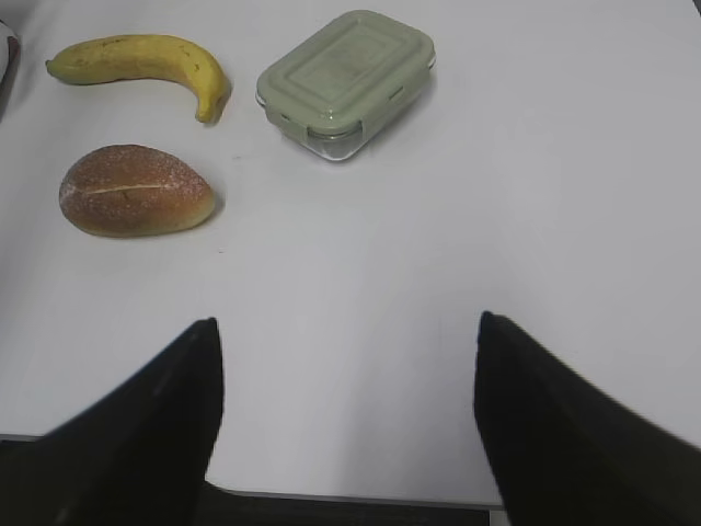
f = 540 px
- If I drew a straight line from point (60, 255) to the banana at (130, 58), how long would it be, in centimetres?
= 20.8
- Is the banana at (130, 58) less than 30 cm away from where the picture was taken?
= No
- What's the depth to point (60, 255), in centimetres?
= 42.0
